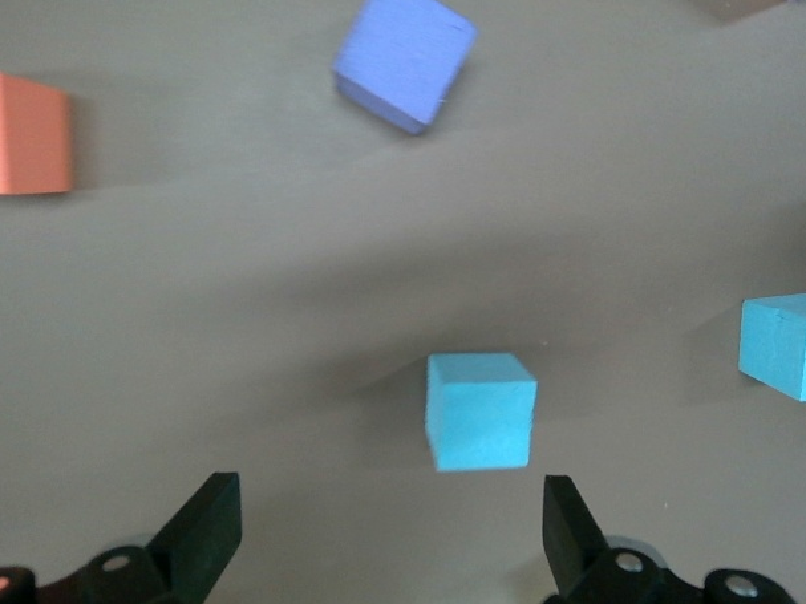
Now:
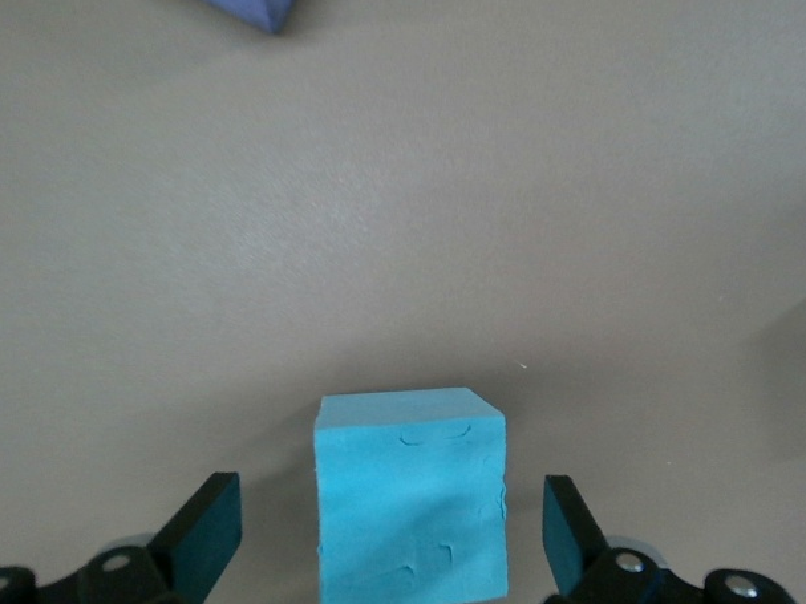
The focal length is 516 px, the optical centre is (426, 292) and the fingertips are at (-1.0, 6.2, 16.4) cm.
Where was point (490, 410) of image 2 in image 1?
[528, 376]
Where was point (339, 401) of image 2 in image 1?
[440, 359]
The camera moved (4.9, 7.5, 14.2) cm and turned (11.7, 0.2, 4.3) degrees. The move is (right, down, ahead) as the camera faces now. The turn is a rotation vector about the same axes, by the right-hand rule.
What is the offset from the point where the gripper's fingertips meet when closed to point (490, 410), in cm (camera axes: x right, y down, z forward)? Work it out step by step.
In image 1: (528, 376)
Lens distortion: small
Corrected for the turn = (528, 376) rotated by (-11.7, -0.2, -4.3) degrees = (542, 481)
Shift in y = 481 − 410 = 71 px
Pixels from centre = 481 − 292 = 189 px
Depth = (focal length × move down − pixels from centre × move ahead) ÷ shift = (516 × 7.5 − 189 × 14.2) ÷ 71 = (3870 − 2683.8) ÷ 71 = 1186.2 ÷ 71 = 16.7 cm
Right of the camera = (x − centre x) × depth ÷ focal length = (490 − 426) × 16.7 ÷ 516 = 2.1 cm
Down from the camera = (y − centre y) × depth ÷ focal length = (410 − 292) × 16.7 ÷ 516 = 3.8 cm
From the fingertips = (right, down, depth) − fingertips = (2.1, 3.8, 16.7) − (-1.0, 6.2, 16.4) = (3.1, -2.4, 0.3) cm
Would the fingertips close on that exact spot? no
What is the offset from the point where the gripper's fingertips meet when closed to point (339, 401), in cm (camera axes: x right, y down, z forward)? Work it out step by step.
In image 1: (440, 359)
Lens distortion: small
Corrected for the turn = (440, 359) rotated by (-11.7, -0.2, -4.3) degrees = (448, 469)
Shift in x = 448 − 339 = 109 px
Pixels from centre = 448 − 426 = 22 px
Depth = (focal length × move right − pixels from centre × move ahead) ÷ shift = (516 × 4.9 − 22 × 14.2) ÷ 109 = (2528.4 − 312.4) ÷ 109 = 2216 ÷ 109 = 20.3 cm
Right of the camera = (x − centre x) × depth ÷ focal length = (339 − 426) × 20.3 ÷ 516 = -3.4 cm
Down from the camera = (y − centre y) × depth ÷ focal length = (401 − 292) × 20.3 ÷ 516 = 4.3 cm
From the fingertips = (right, down, depth) − fingertips = (-3.4, 4.3, 20.3) − (-1.0, 6.2, 16.4) = (-2.4, -1.9, 3.9) cm
Would the fingertips close on that exact spot? no
